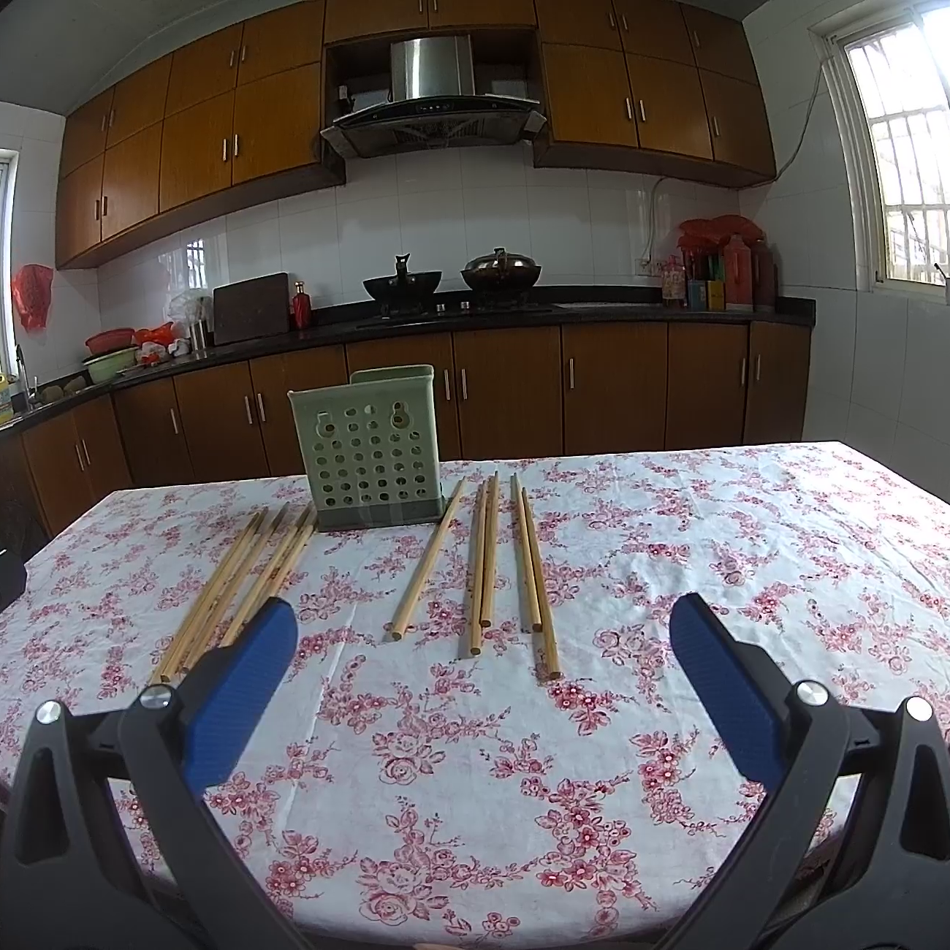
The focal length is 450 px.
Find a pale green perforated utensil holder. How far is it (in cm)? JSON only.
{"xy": [371, 454], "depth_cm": 39.7}
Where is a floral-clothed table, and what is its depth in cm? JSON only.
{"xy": [744, 556], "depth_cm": 33.2}
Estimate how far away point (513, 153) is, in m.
1.675
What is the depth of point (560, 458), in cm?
56.5
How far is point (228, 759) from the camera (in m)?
0.065
